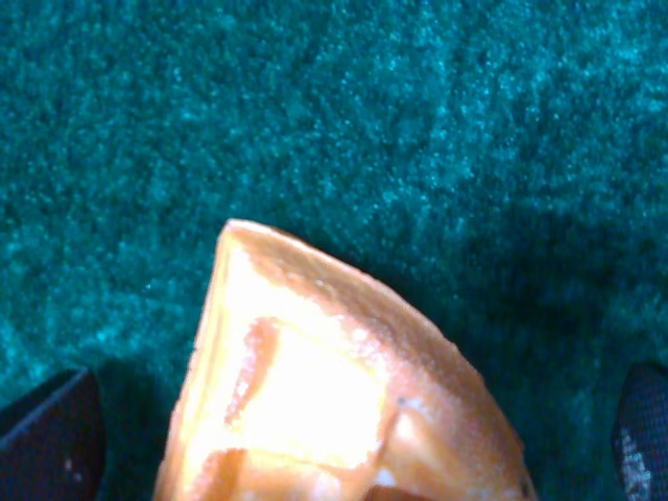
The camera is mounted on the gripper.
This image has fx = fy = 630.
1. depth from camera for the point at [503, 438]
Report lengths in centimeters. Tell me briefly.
The range from the camera to the point at [503, 438] is 10.4 cm.
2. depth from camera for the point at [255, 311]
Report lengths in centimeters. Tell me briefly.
The range from the camera to the point at [255, 311] is 9.3 cm.
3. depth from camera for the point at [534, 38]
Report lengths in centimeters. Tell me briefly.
The range from the camera to the point at [534, 38] is 12.1 cm.
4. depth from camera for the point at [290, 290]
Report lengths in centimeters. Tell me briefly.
The range from the camera to the point at [290, 290] is 9.3 cm.
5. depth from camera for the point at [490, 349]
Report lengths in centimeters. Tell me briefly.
The range from the camera to the point at [490, 349] is 13.4 cm.
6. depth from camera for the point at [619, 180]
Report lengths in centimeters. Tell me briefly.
The range from the camera to the point at [619, 180] is 12.8 cm.
